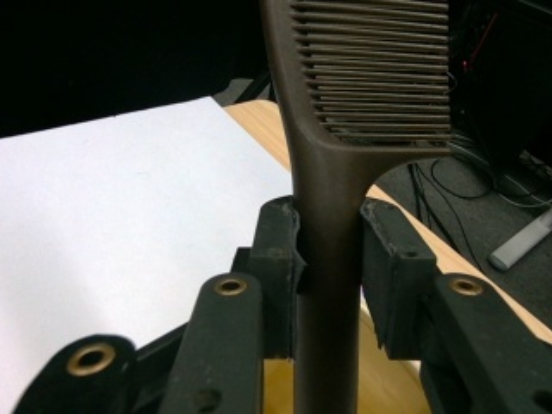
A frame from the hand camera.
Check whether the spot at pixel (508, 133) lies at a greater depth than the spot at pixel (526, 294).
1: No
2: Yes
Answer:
2
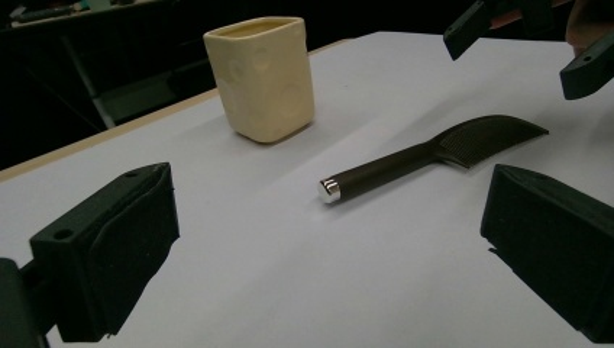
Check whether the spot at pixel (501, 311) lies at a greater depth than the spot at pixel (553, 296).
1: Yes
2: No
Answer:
1
